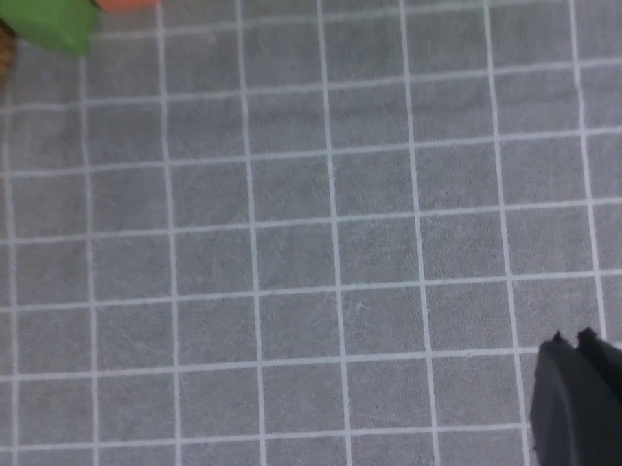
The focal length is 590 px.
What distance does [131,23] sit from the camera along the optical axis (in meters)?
0.38

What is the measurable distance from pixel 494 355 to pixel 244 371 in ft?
0.47

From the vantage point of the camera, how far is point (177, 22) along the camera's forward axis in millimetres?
373

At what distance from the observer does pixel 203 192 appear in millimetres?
359

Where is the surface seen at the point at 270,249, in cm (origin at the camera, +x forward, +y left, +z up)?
(34.9, 2.4, -1.0)

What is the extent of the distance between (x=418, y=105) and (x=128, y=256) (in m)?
0.20

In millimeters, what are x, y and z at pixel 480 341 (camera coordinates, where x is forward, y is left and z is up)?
(325, -95, -61)

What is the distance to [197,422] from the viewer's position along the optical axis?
0.34 m

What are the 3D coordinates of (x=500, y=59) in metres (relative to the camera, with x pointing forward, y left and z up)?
(0.342, -0.111, 0.102)

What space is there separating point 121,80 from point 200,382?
192 millimetres

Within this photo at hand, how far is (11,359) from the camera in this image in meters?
0.36

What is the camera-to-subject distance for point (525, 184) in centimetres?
33.2

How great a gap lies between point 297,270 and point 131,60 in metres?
0.17

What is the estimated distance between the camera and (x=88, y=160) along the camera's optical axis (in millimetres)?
372

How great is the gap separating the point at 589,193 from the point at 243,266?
8.00 inches

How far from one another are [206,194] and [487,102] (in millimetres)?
175

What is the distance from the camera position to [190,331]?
35.0 cm

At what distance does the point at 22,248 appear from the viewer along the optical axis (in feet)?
1.22
